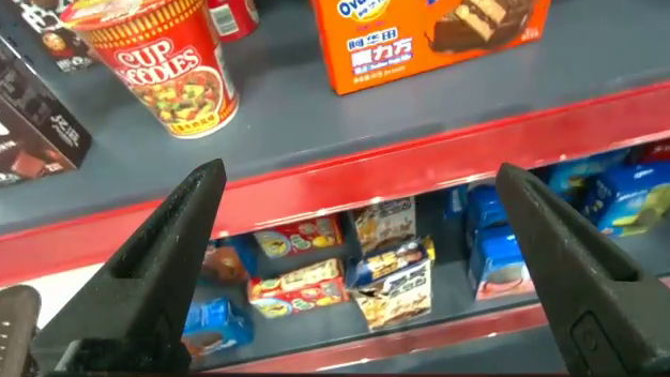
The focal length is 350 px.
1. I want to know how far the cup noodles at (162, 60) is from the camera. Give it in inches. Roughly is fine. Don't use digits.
Nine inches
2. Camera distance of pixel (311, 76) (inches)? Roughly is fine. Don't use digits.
Thirteen inches
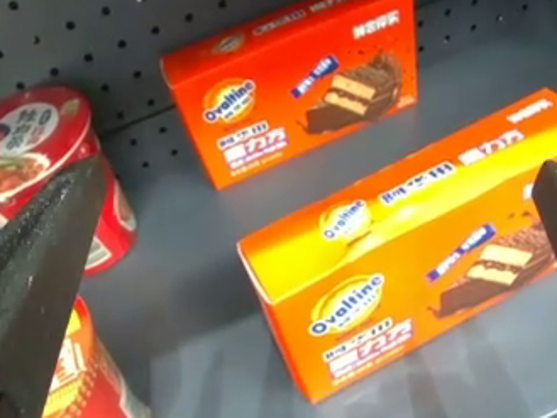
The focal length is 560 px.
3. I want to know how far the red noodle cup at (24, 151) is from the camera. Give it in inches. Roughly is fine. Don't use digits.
Thirteen inches
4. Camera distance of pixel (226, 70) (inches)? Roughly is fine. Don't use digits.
Fourteen inches
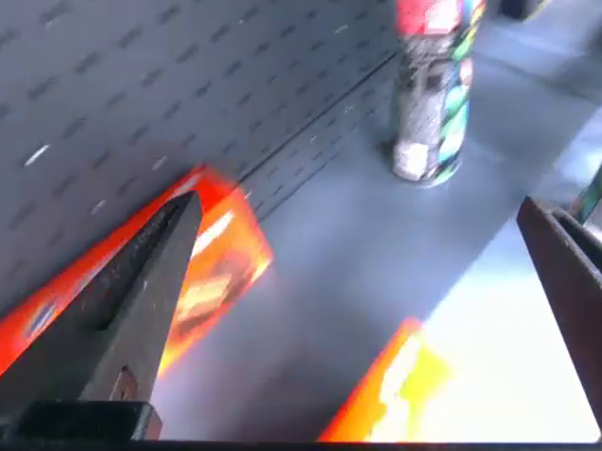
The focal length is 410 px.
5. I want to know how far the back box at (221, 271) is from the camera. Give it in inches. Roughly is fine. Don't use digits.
Twelve inches
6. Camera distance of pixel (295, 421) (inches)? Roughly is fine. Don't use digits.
Eleven inches
